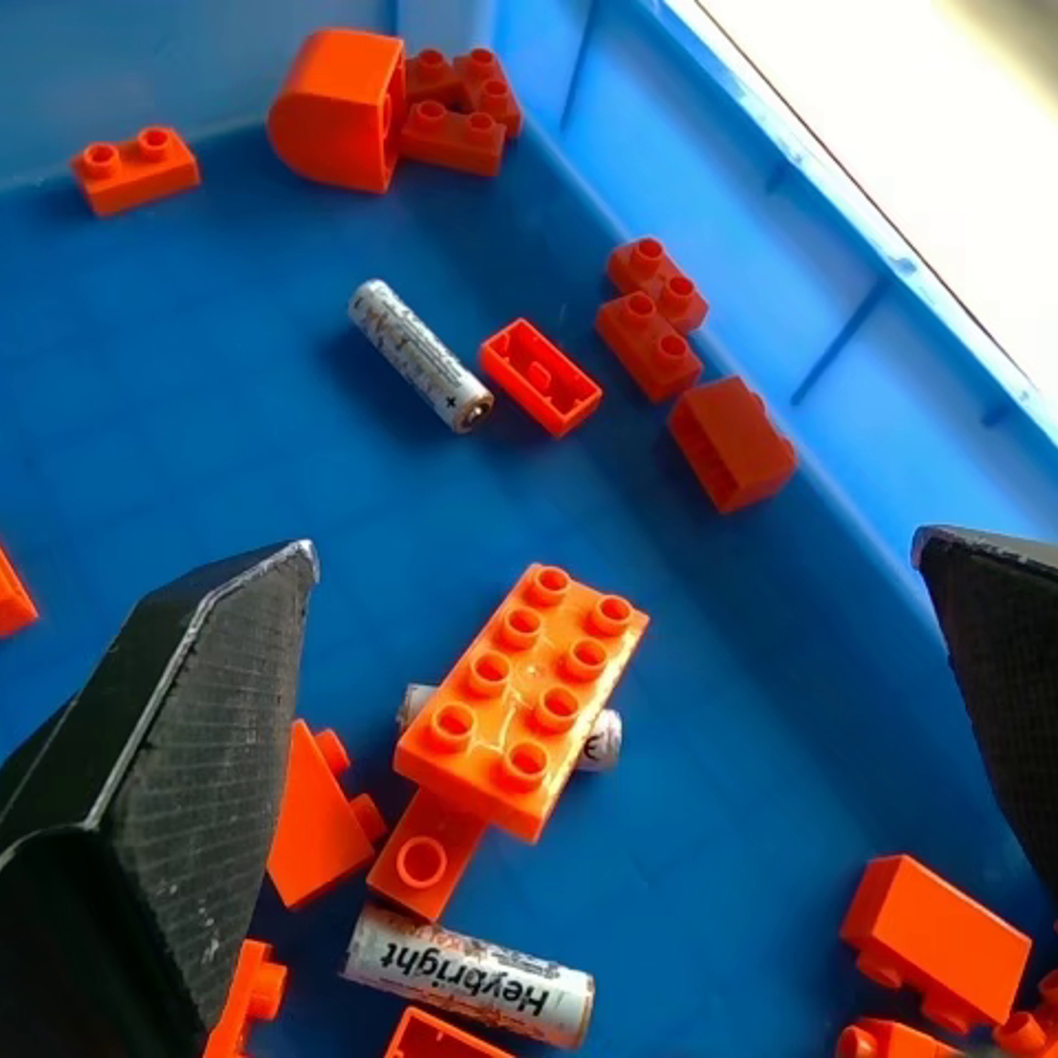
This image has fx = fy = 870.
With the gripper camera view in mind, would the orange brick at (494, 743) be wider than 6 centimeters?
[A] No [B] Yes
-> [A]
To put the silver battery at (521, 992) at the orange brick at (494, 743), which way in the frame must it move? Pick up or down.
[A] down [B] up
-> [B]
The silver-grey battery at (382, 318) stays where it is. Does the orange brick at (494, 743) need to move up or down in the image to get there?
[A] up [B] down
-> [A]
